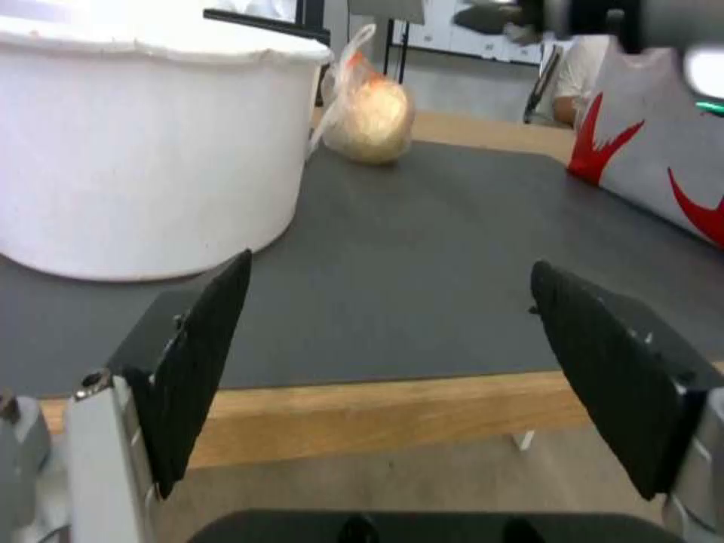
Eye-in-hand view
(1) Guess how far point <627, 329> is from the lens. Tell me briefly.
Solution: The camera's distance to point <627, 329> comes out to 8.7 centimetres.
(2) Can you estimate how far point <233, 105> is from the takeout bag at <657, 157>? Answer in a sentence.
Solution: A string stretched from the takeout bag at <657, 157> to point <233, 105> would measure 43.4 centimetres.
